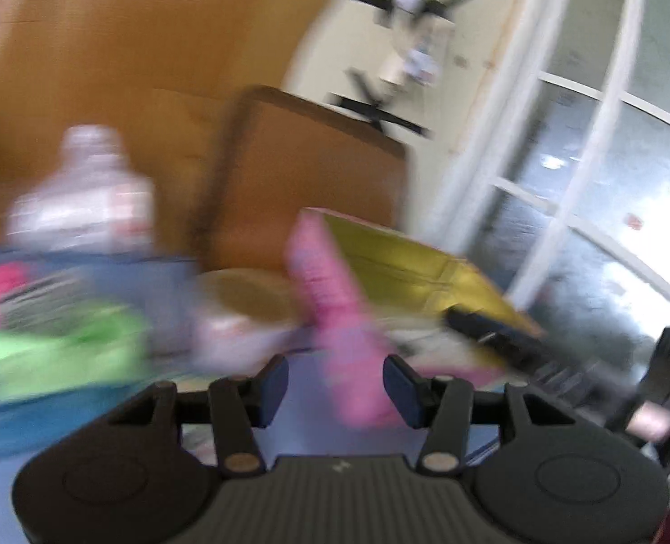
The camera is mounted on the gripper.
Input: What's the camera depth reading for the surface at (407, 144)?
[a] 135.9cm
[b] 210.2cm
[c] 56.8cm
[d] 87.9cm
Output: [c] 56.8cm
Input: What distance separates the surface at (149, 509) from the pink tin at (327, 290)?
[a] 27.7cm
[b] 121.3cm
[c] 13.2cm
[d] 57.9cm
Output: [a] 27.7cm
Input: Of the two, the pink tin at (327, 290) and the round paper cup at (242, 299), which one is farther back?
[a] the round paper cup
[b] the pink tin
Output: [b] the pink tin
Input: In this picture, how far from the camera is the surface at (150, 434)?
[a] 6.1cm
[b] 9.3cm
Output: [a] 6.1cm
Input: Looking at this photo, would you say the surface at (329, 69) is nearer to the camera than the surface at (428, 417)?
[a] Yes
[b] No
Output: [b] No
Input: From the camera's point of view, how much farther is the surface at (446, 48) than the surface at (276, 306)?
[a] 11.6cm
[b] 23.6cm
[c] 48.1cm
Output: [b] 23.6cm
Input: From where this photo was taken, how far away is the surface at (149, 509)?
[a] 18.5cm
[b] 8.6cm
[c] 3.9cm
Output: [c] 3.9cm
